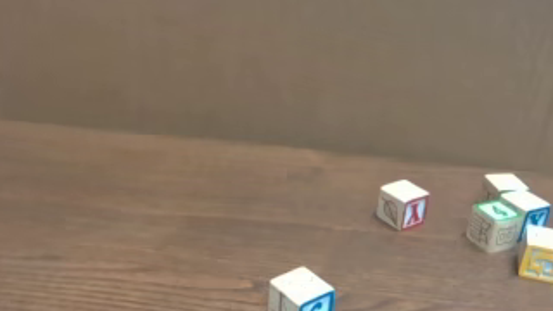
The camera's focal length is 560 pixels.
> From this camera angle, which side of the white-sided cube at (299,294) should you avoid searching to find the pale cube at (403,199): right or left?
Left.
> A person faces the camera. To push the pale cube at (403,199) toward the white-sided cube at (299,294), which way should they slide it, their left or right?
Right.
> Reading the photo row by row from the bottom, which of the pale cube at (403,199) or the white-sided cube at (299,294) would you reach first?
The white-sided cube.
